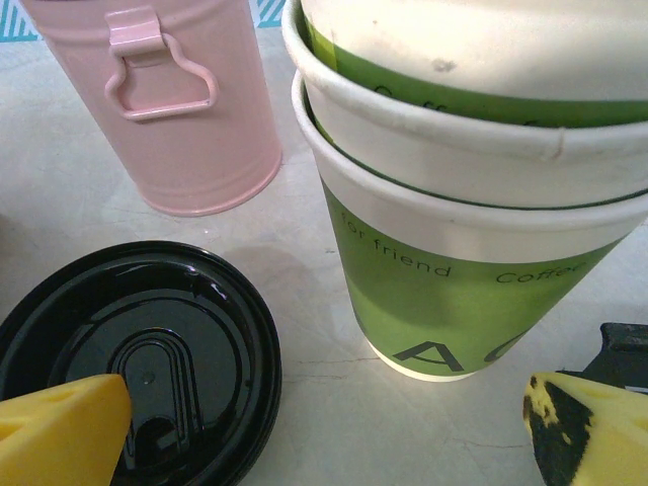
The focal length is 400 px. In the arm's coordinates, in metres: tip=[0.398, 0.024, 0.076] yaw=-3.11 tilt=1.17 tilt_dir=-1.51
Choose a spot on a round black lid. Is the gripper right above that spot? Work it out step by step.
Round black lid: pixel (143, 353)
Spot straight below the gripper: (339, 459)
Offset right in the image: about -0.068 m
Offset up in the image: about 0.029 m
Image right, in the arm's axes = (cos(yaw), sin(yaw)) = (cos(-3.11), sin(-3.11)) = (-1.000, -0.032)
Image up, in the arm's axes = (-sin(yaw), cos(yaw)) = (0.032, -1.000)
Move = offset right * image right + offset up * image up = -0.068 * (-1.000, -0.032) + 0.029 * (0.032, -1.000) = (0.069, -0.027) m
Goal = tip + move = (0.398, 0.024) + (0.069, -0.027) = (0.467, -0.003) m
Distance to move = sqrt(0.069^2 + (-0.027)^2) = 0.074 m
Lined up (within 0.02 m)? 0.074 >= 0.02, so no
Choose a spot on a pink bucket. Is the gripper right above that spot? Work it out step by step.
Pink bucket: pixel (171, 101)
Spot straight below the gripper: (339, 459)
Offset right in the image: about -0.064 m
Offset up in the image: about 0.122 m
Image right, in the arm's axes = (cos(yaw), sin(yaw)) = (cos(-3.11), sin(-3.11)) = (-1.000, -0.032)
Image up, in the arm's axes = (-sin(yaw), cos(yaw)) = (0.032, -1.000)
Move = offset right * image right + offset up * image up = -0.064 * (-1.000, -0.032) + 0.122 * (0.032, -1.000) = (0.068, -0.120) m
Goal = tip + move = (0.398, 0.024) + (0.068, -0.120) = (0.466, -0.096) m
Distance to move = sqrt(0.068^2 + (-0.120)^2) = 0.138 m
Lined up (within 0.02 m)? 0.138 >= 0.02, so no
